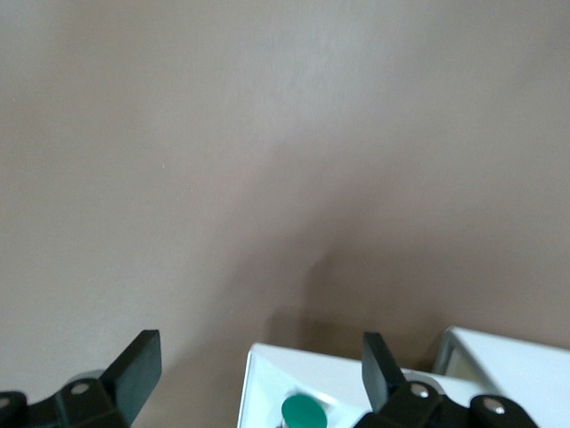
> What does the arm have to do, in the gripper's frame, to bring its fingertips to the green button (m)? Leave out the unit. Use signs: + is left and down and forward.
-0.024, 0.120, 0.112
